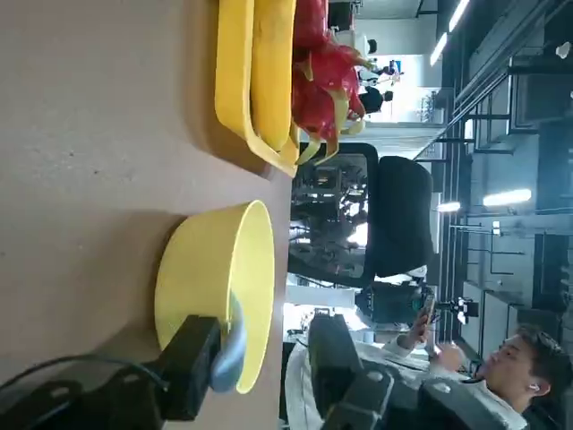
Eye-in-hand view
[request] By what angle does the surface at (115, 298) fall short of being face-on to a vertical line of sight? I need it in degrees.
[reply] 0
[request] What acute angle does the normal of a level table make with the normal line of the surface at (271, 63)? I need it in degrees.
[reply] 77
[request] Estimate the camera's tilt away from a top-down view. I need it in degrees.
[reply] 80
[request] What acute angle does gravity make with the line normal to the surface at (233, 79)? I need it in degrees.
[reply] 59
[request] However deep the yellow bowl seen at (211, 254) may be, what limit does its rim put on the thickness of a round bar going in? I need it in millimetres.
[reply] 113
